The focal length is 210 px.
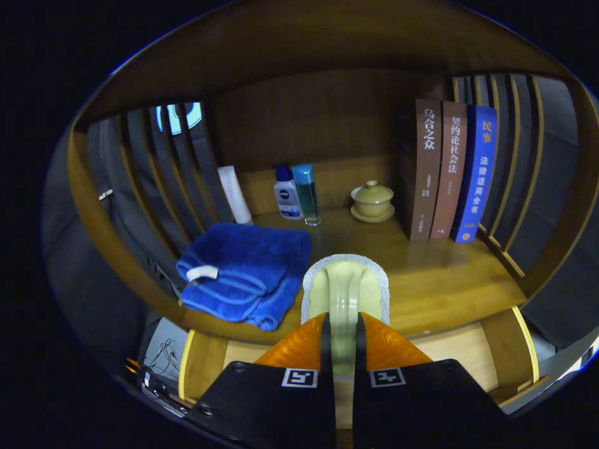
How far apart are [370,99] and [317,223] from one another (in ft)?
1.024

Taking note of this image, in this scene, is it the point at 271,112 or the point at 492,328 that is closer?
the point at 492,328

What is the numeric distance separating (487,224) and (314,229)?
1.106 feet

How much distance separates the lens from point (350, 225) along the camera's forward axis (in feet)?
1.302

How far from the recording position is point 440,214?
0.909 feet

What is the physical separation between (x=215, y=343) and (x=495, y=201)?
55.7cm

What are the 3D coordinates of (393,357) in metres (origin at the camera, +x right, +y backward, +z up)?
(0.038, -0.067, -0.068)

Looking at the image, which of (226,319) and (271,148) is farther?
(271,148)

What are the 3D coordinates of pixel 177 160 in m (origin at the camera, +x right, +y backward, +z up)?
(-0.222, -0.303, 0.126)

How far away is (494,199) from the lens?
22.6 centimetres

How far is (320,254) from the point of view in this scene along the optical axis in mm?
343

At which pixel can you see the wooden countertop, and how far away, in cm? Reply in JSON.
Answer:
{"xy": [441, 281], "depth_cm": 22.7}

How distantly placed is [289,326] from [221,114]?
1.572 ft

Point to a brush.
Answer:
[345,293]

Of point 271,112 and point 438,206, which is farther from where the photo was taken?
point 271,112

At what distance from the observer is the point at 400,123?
29.6cm

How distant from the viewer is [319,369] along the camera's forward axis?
65 millimetres

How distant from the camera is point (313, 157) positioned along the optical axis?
1.357 ft

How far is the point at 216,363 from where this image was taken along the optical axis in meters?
0.262
